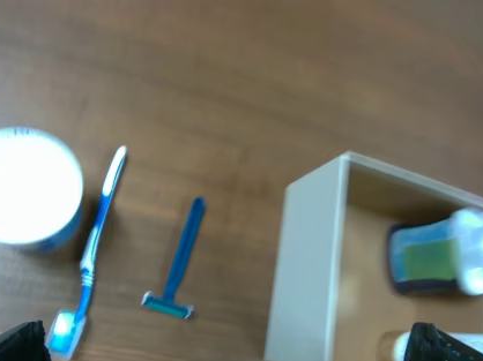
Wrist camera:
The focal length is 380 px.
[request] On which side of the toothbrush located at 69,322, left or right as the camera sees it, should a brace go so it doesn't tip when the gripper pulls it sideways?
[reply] right
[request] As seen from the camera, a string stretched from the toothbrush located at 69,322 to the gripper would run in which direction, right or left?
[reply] right
